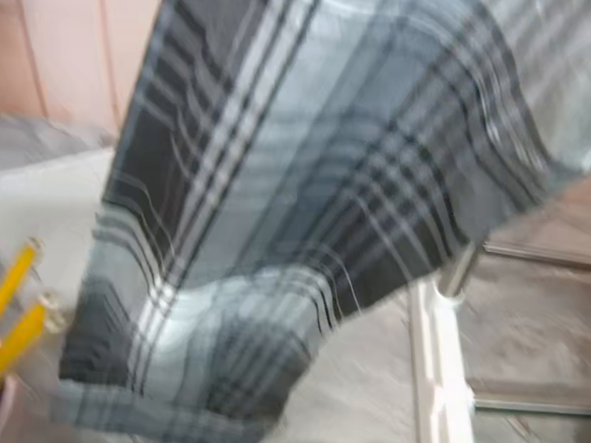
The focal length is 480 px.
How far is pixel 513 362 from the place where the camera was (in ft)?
1.284

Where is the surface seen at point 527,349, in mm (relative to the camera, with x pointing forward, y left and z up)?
(401, -212, -112)

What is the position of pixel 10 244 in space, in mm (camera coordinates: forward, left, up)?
(428, 204, -16)

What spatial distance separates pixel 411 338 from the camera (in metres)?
0.402

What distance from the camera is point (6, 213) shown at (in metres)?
0.450

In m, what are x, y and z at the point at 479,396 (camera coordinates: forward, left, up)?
(0.367, -0.150, -0.135)

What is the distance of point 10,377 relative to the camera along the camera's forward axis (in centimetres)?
24.0

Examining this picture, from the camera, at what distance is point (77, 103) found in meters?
0.551

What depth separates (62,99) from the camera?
1.796 feet

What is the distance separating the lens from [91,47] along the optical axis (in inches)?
20.38

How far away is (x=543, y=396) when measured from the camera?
1.211 ft

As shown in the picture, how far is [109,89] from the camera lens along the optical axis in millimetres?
542
